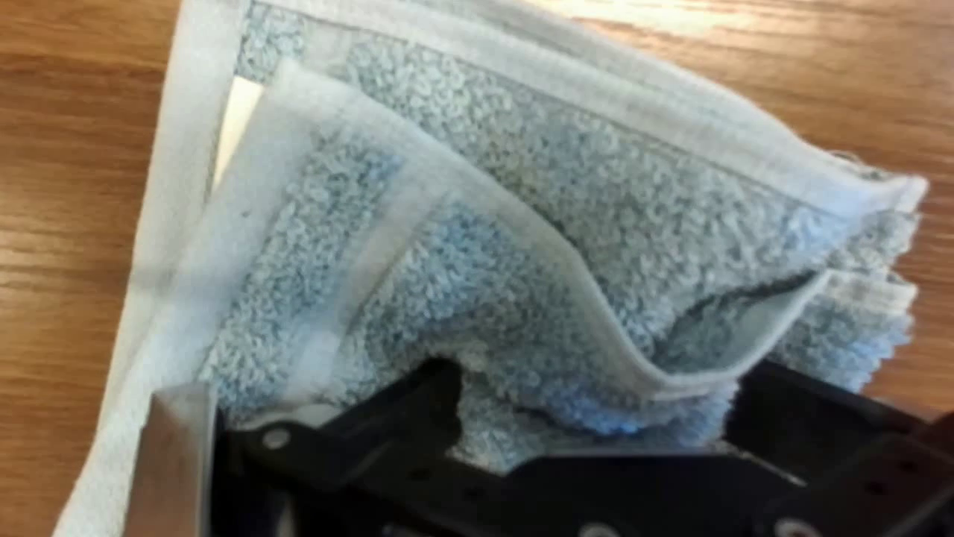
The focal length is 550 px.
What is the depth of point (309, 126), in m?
0.116
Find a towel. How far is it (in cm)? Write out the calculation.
Position in the image: (508, 202)
Edges: (133, 267), (891, 267)
Size in the image = 891 - 133 = 758 px
Actual size ≈ 17.2 cm
Distance from the camera = focal length × actual size / size in the image = 550 × 17.2 / 758 = 12.5 cm
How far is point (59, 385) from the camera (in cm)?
13.4
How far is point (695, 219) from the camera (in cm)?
11.6
